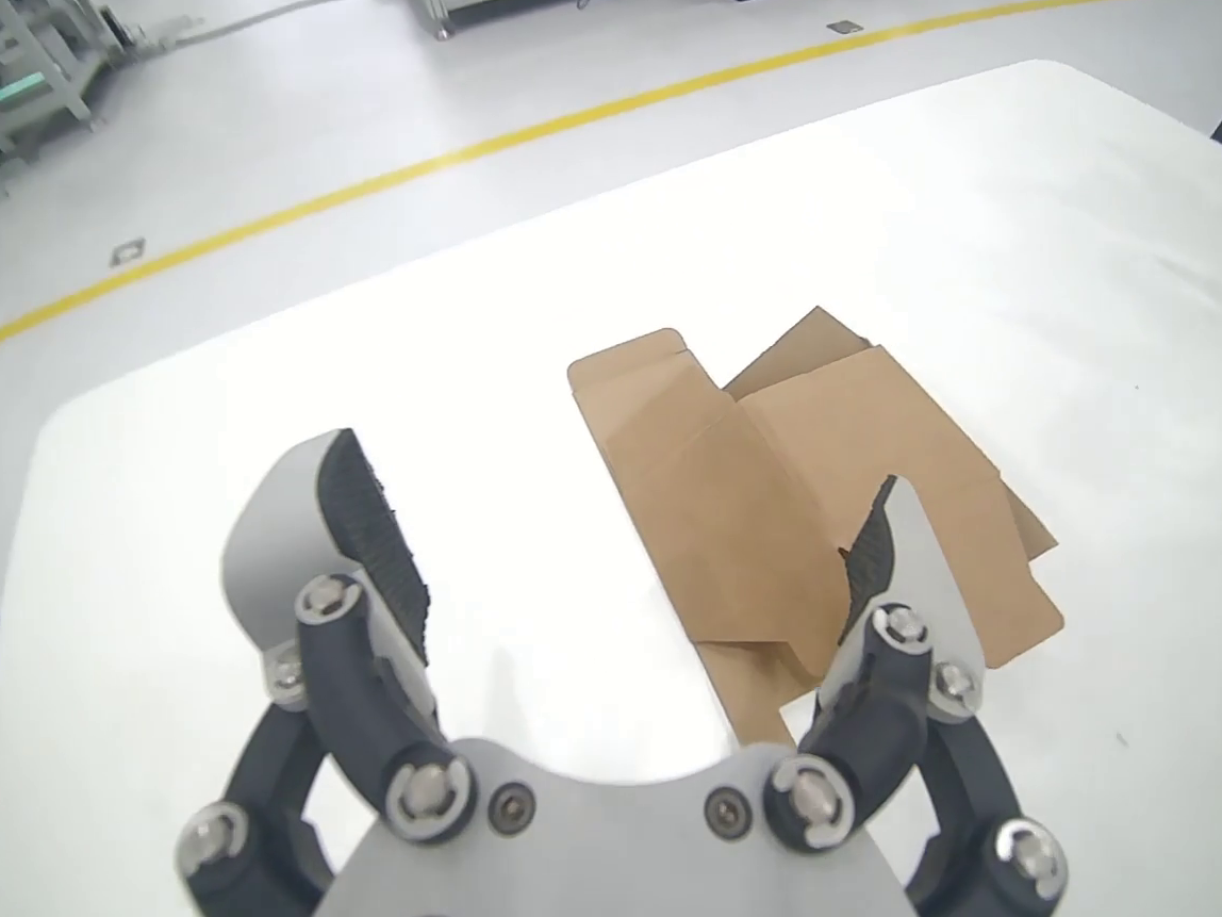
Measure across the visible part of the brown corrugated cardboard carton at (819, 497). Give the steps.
Real span ≈ 14.6 cm
Edges: (659, 574), (961, 431)
Span in pixels = √((961 − 659)² + (574 − 431)²) = 334 px
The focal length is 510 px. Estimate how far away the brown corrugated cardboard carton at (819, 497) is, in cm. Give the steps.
Distance from the camera = focal length × real span ÷ span in pixels = 510 × 14.6 ÷ 334 = 22.3 cm
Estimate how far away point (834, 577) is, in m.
0.192
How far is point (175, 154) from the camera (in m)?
1.943
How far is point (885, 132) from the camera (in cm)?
43.5
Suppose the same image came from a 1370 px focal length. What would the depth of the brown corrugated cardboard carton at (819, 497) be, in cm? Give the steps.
Distance from the camera = focal length × real span ÷ span in pixels = 1370 × 14.6 ÷ 334 = 59.9 cm
